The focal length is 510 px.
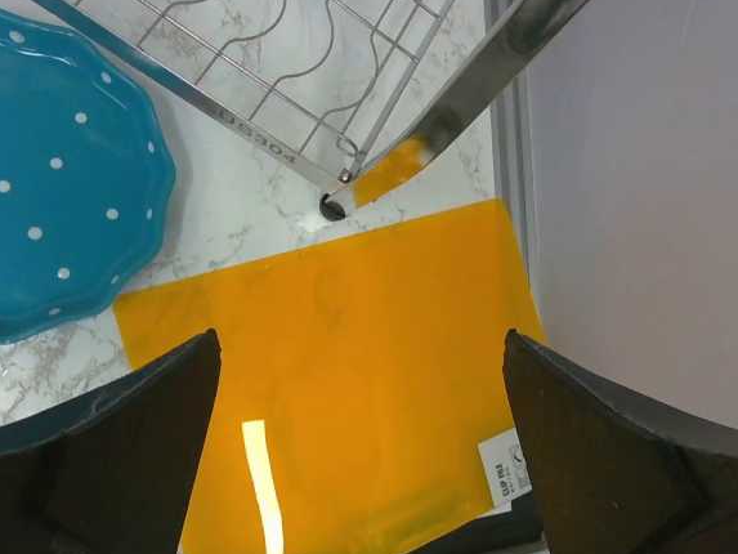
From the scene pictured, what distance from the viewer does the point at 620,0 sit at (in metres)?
0.395

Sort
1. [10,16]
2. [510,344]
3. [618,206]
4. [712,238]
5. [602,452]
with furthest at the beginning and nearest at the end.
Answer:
[618,206] → [712,238] → [10,16] → [510,344] → [602,452]

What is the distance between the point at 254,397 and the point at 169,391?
0.252m

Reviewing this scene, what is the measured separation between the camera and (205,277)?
0.348 m

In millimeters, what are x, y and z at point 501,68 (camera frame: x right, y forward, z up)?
(55, 207, 86)

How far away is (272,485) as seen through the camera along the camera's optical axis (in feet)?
1.149

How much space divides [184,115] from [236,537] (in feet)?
0.961

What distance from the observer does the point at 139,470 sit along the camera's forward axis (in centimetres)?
9.7

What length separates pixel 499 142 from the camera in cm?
45.1

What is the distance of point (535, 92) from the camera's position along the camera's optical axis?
1.623ft

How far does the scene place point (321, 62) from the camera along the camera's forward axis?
0.385m

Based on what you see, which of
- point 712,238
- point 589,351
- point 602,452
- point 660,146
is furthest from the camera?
point 589,351

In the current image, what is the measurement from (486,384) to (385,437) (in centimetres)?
9.4

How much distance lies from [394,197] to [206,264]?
153 mm

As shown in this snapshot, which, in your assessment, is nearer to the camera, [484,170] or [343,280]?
[343,280]

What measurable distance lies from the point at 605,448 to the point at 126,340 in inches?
12.42

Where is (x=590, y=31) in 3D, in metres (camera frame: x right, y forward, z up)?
(0.189, 0.426, 0.209)

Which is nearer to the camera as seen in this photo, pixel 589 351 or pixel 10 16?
pixel 10 16

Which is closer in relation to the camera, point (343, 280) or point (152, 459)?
point (152, 459)

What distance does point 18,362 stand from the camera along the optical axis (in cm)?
30.9

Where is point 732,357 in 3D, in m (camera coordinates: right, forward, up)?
(0.232, 0.320, -0.052)

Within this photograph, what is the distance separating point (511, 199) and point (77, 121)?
1.148 feet

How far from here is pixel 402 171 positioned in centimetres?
27.2
